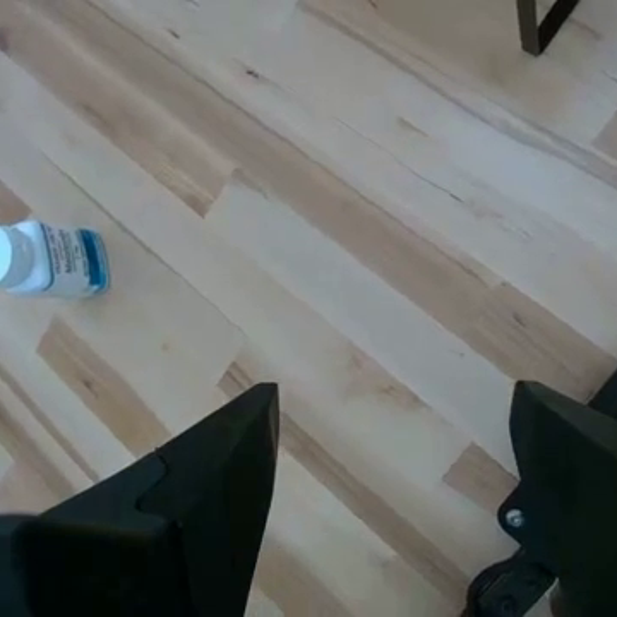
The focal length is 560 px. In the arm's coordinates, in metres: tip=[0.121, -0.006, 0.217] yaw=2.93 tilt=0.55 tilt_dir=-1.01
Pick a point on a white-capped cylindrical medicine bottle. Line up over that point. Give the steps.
White-capped cylindrical medicine bottle: pixel (33, 257)
Spot straight below the gripper: (524, 357)
Offset right in the image ≈ -0.303 m
Offset up in the image ≈ 0.064 m
Image right, in the arm's axes = (cos(yaw), sin(yaw)) = (cos(2.93), sin(2.93)) = (-0.978, 0.210)
Image up, in the arm's axes = (-sin(yaw), cos(yaw)) = (-0.210, -0.978)
Move = offset right × image right + offset up × image up = -0.303 × (-0.978, 0.210) + 0.064 × (-0.210, -0.978) = (0.283, -0.126) m
Goal = tip + move = (0.121, -0.006) + (0.283, -0.126) = (0.404, -0.132) m
Length of the move = √(0.283² + (-0.126)²) = 0.310 m
Already lined up (within 0.02 m)? 0.310 ≥ 0.02, so no
